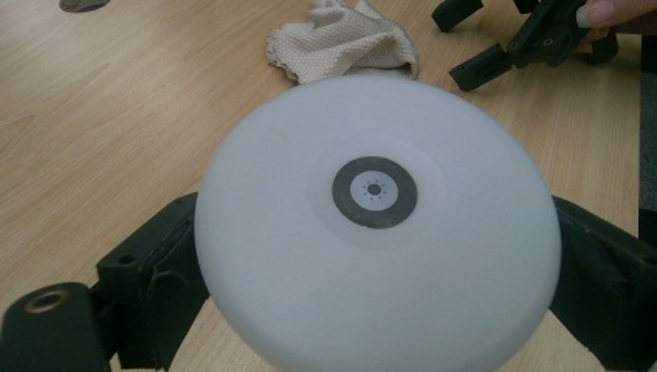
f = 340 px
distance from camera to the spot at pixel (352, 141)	0.073 m
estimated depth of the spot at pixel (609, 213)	0.215 m
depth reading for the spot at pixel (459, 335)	0.054 m
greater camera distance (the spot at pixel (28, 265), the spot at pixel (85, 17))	The spot at pixel (85, 17)
